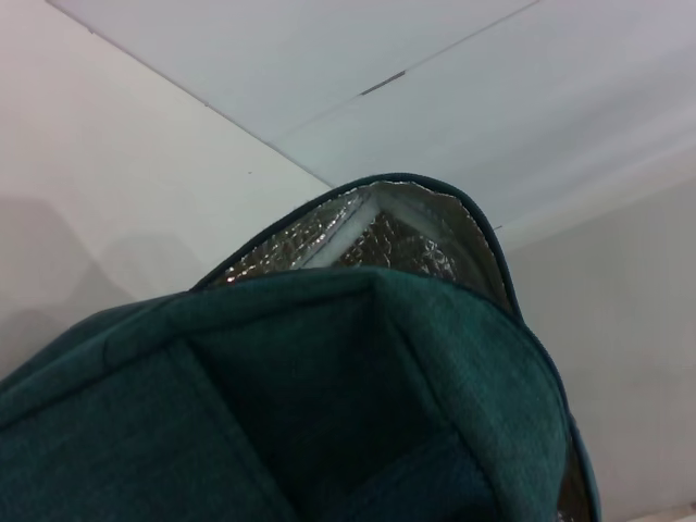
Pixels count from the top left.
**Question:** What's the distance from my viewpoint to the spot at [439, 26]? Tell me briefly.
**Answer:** Its depth is about 52 cm.

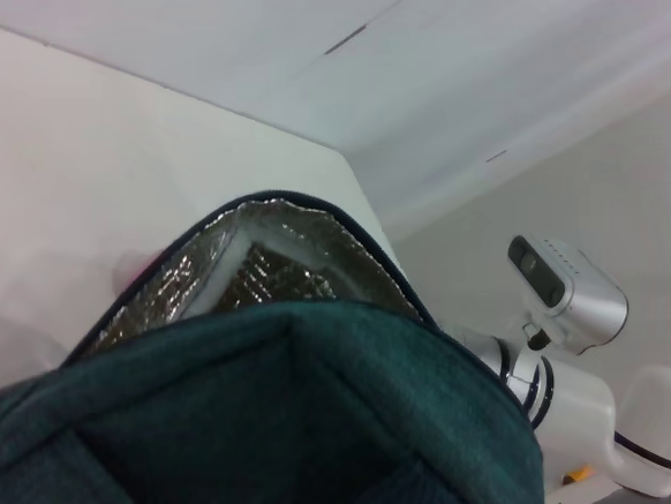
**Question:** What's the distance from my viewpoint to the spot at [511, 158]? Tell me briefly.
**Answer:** Its depth is about 137 cm.

